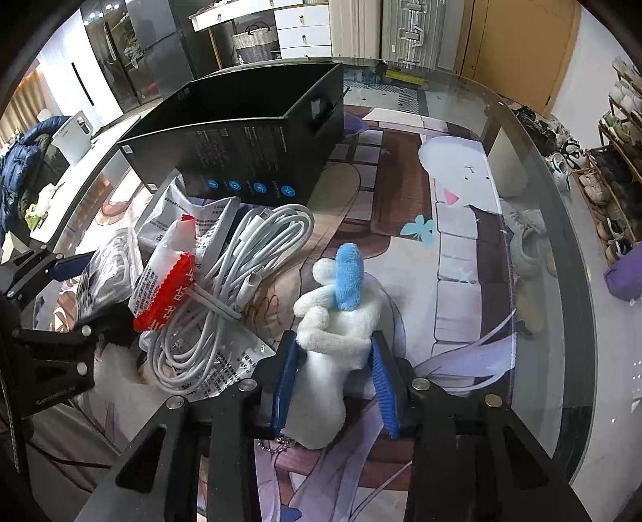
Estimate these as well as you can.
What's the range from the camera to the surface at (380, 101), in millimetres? 1040 millimetres.
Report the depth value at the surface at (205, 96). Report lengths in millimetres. 190 millimetres.
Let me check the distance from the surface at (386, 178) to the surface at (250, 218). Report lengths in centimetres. 11.3 centimetres.
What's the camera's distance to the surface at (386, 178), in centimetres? 18.3 centimetres.
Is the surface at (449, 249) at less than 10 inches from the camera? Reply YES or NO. YES.
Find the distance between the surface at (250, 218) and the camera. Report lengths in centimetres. 13.0 centimetres.
